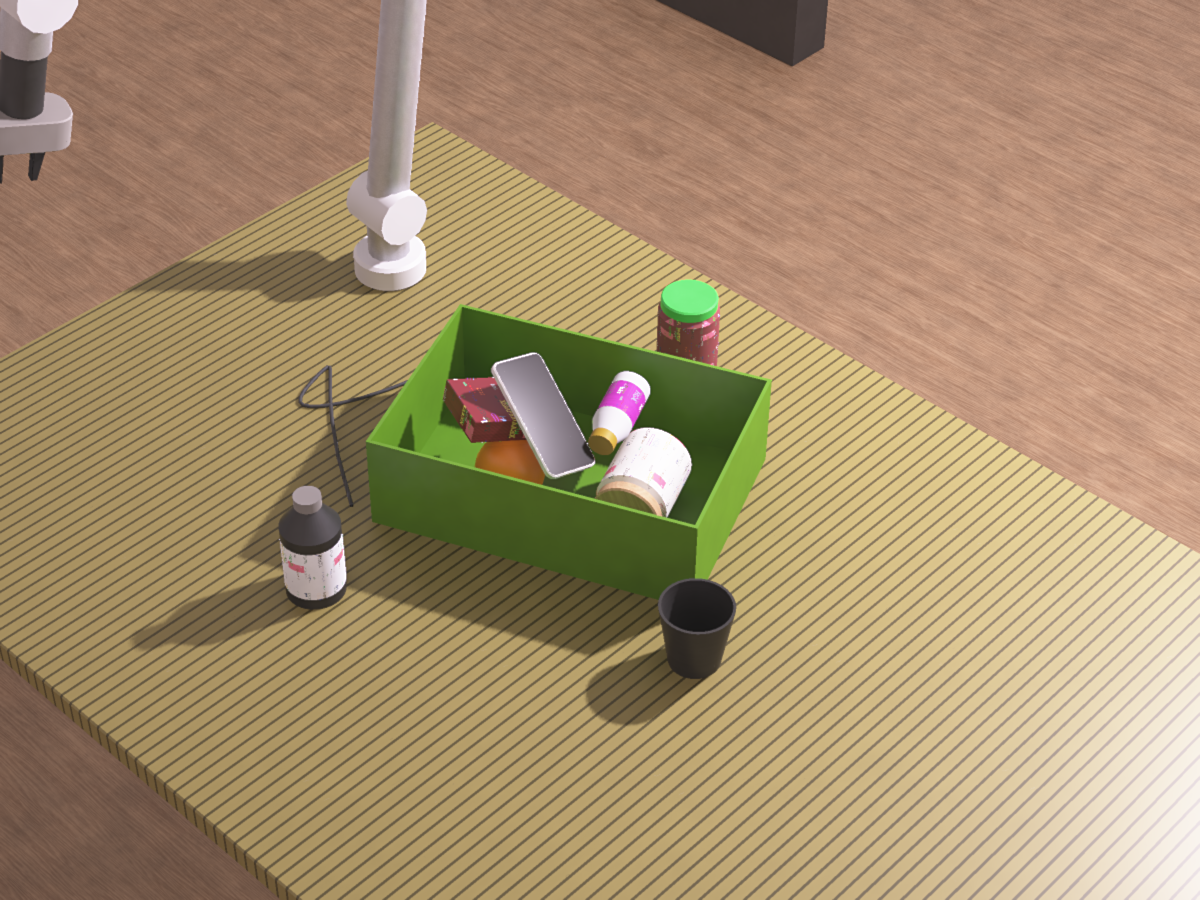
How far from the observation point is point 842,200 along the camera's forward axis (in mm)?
4516

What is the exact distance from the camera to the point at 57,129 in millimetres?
2364

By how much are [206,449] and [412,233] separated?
1.308 feet

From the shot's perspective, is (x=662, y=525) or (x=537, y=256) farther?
(x=537, y=256)

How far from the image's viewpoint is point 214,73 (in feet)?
15.888

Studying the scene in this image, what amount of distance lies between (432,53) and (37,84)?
2.638 meters

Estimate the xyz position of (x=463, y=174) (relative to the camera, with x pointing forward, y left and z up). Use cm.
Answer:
(304.3, 18.4, 37.0)

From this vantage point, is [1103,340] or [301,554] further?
[1103,340]

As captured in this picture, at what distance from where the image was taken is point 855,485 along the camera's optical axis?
2587mm

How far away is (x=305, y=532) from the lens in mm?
2366

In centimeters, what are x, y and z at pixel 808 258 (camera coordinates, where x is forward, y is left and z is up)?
(437.1, -40.3, 37.0)

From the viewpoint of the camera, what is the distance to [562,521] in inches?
95.40

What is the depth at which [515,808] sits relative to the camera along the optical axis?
223.0cm

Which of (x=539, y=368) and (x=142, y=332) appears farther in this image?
(x=142, y=332)

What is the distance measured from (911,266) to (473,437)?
203.7cm

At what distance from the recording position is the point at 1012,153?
4.647 meters

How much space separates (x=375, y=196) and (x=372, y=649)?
25.73 inches
